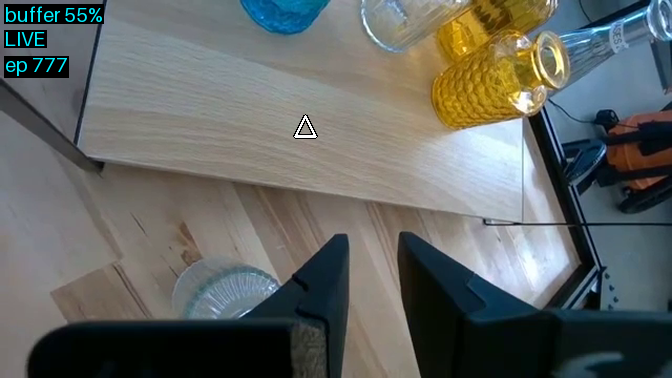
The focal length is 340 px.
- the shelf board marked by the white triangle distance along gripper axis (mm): 165
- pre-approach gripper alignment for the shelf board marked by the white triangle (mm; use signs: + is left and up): (40, 9)
